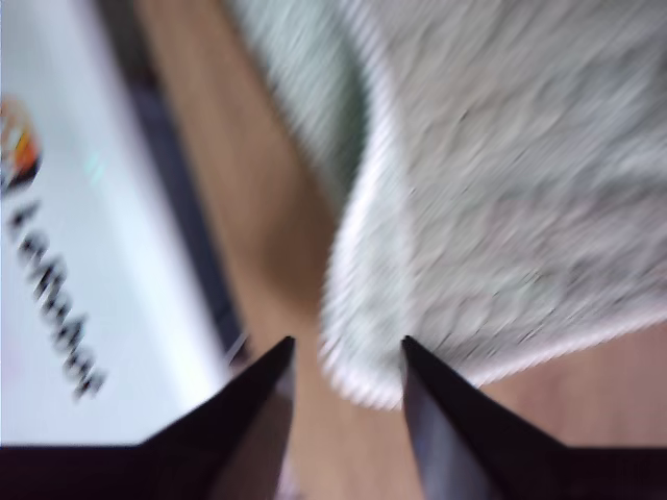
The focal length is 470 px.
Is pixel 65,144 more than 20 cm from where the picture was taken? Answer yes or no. yes
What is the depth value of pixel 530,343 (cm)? 23.9 cm
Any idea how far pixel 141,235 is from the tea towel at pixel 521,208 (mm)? 200 mm
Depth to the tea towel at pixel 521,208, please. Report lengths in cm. 22.5 cm
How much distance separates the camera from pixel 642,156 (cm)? 21.4 cm
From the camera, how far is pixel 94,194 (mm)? 259 mm
